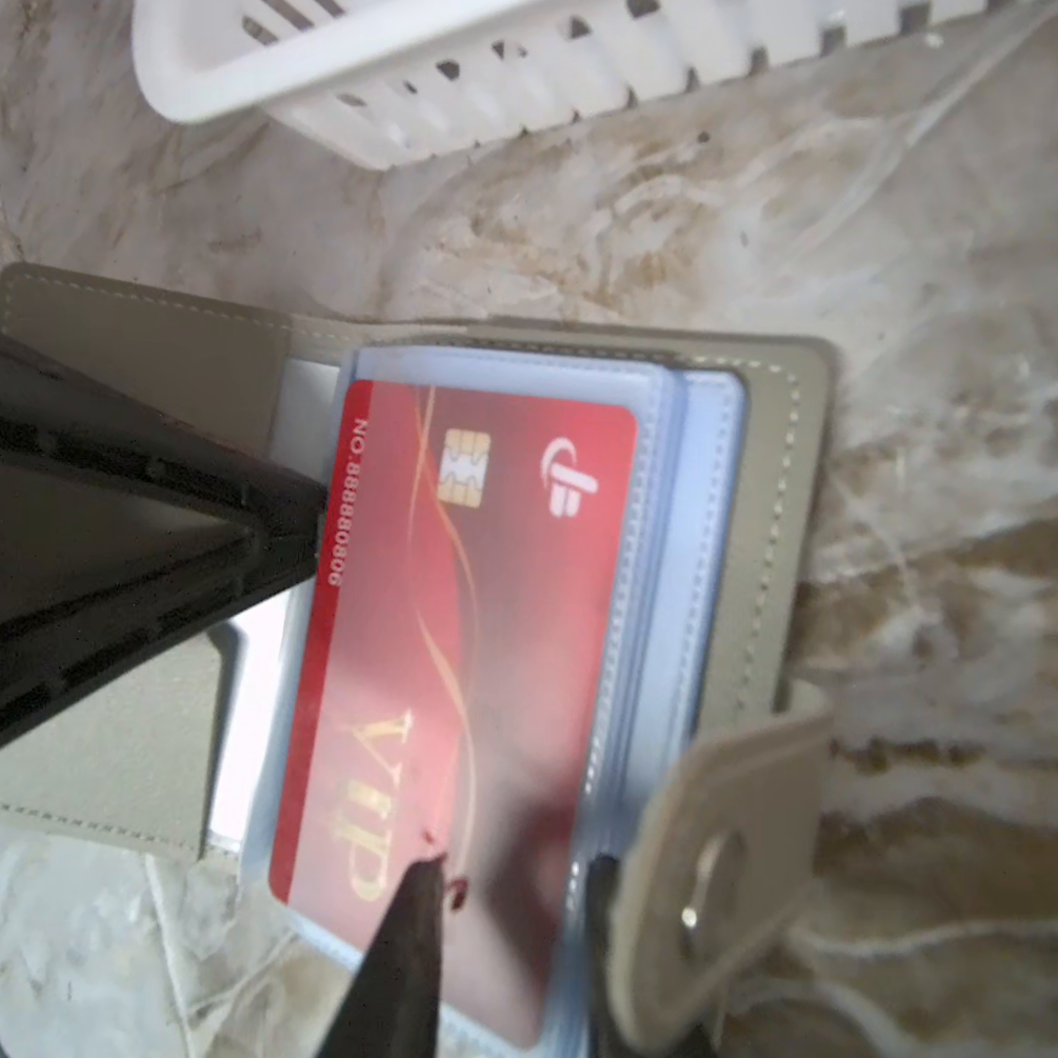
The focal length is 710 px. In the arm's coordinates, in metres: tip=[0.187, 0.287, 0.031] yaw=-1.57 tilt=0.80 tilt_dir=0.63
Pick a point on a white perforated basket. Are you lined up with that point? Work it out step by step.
White perforated basket: pixel (433, 10)
Going straight down, the gripper lands at: (538, 885)
Offset right in the image ≈ 0.004 m
Offset up in the image ≈ 0.102 m
Image right, in the arm's axes = (cos(yaw), sin(yaw)) = (cos(-1.57), sin(-1.57)) = (0.001, -1.000)
Image up, in the arm's axes = (-sin(yaw), cos(yaw)) = (1.000, 0.001)
Move = offset right × image right + offset up × image up = 0.004 × (0.001, -1.000) + 0.102 × (1.000, 0.001) = (0.102, -0.004) m
Goal = tip + move = (0.187, 0.287) + (0.102, -0.004) = (0.289, 0.283) m
Length of the move = √(0.102² + (-0.004)²) = 0.102 m
Lined up (within 0.02 m)? 0.102 ≥ 0.02, so no
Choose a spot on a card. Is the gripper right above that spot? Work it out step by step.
Card: pixel (467, 562)
Going straight down, the gripper lands at: (538, 885)
Offset right in the image ≈ -0.012 m
Offset up in the image ≈ 0.043 m
Image right, in the arm's axes = (cos(yaw), sin(yaw)) = (cos(-1.57), sin(-1.57)) = (0.001, -1.000)
Image up, in the arm's axes = (-sin(yaw), cos(yaw)) = (1.000, 0.001)
Move = offset right × image right + offset up × image up = -0.012 × (0.001, -1.000) + 0.043 × (1.000, 0.001) = (0.043, 0.012) m
Goal = tip + move = (0.187, 0.287) + (0.043, 0.012) = (0.230, 0.299) m
Length of the move = √(0.043² + 0.012²) = 0.045 m
Lined up (within 0.02 m)? 0.045 ≥ 0.02, so no
